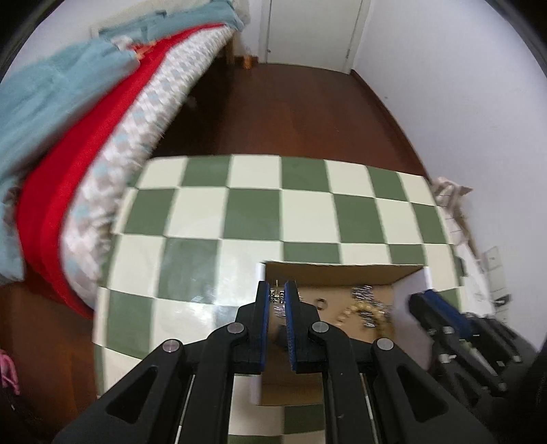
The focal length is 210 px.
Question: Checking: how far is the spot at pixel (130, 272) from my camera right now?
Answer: About 215 mm from the camera.

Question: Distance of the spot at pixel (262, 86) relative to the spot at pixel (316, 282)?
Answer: Just about 1536 mm.

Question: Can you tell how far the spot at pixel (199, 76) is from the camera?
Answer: Approximately 595 mm.

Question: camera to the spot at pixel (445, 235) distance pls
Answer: It's 285 mm away.

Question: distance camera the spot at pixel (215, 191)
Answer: The spot at pixel (215, 191) sits about 279 mm away.

